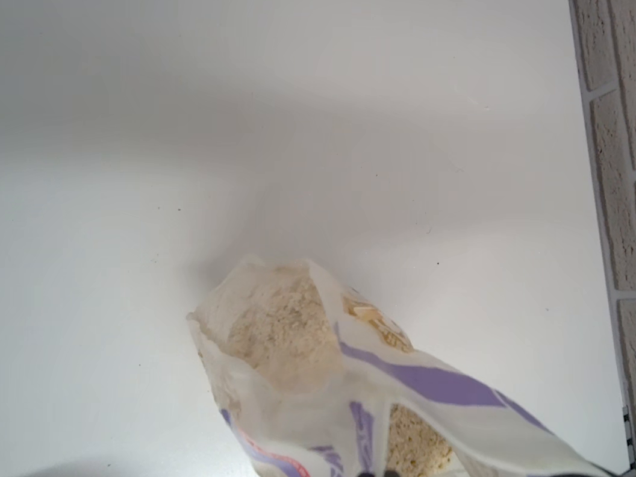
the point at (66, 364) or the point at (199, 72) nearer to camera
The point at (66, 364).
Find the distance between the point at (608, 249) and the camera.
20.1 inches.
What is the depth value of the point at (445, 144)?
15.3 inches.
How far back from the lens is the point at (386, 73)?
14.7 inches.
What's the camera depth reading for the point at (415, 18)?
15.4 inches.
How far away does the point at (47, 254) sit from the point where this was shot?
10.9 inches.
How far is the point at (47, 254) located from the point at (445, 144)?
12.7 inches.
